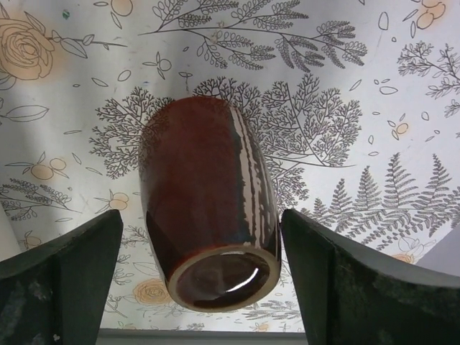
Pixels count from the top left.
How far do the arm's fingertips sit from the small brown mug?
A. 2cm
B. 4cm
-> B
